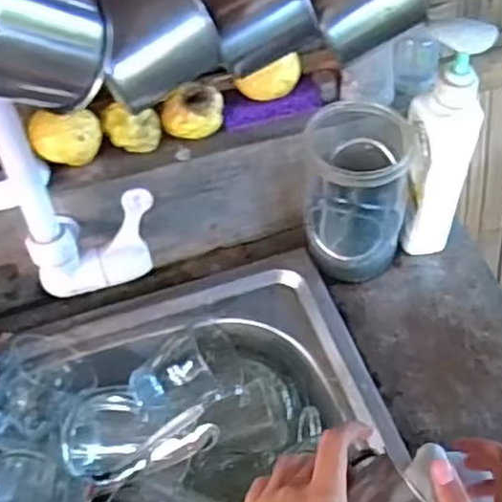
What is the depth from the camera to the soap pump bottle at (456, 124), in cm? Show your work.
Edges: (463, 19), (420, 256)
Actual size parallel to the image plane ≈ 22.1 cm
Size in the image = √((463 - 420)² + (256 - 19)²) = 241 px
Focal length ≈ 690 px
Depth = focal length · actual size / size in the image = 690 · 22.1 / 241 = 63.3 cm
